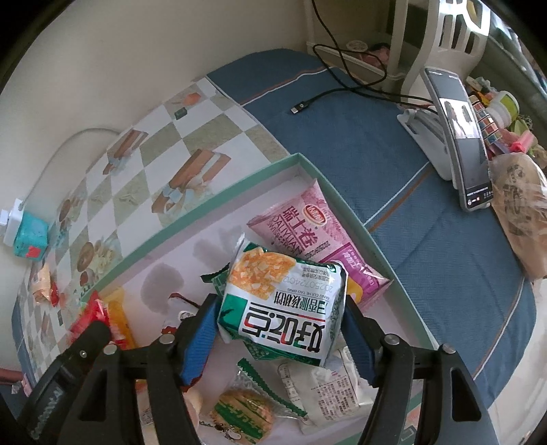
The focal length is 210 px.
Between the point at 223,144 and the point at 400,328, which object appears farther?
the point at 223,144

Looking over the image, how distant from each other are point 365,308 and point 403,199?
0.12m

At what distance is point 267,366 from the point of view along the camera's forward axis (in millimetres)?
141

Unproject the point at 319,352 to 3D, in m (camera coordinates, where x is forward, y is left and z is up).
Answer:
(0.089, -0.020, -0.053)

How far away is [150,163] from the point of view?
0.23 metres

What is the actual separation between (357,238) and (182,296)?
0.15 metres

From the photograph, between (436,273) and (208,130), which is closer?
(436,273)

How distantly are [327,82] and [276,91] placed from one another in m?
0.08

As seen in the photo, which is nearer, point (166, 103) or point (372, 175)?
point (372, 175)

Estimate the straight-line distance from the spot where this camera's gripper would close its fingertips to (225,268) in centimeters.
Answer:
4.8

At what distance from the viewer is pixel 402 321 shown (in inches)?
5.47

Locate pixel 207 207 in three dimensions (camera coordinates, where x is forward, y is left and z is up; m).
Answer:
(0.170, 0.060, 0.028)

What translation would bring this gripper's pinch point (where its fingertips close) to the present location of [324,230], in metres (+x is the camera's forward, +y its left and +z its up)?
(0.005, -0.029, 0.044)

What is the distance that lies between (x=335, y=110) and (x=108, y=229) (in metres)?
0.33

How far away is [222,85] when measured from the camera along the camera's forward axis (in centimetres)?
26.7

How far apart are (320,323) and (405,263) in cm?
11.4

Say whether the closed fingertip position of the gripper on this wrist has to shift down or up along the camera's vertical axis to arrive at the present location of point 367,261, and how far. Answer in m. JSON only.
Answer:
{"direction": "up", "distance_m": 0.022}

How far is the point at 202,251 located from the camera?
0.599 ft

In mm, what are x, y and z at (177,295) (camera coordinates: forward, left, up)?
(171, 90, -49)

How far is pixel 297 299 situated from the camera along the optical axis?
0.330ft

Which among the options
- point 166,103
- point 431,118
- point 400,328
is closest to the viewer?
point 400,328

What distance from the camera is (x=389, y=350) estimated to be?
0.207ft

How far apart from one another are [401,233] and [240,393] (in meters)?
0.19

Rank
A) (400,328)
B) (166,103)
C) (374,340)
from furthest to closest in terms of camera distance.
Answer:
(166,103) > (400,328) > (374,340)

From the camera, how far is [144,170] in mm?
230

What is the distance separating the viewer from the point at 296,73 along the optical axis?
256 mm

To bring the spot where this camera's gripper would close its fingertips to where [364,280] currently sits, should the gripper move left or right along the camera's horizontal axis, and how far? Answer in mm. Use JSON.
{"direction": "right", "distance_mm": 55}
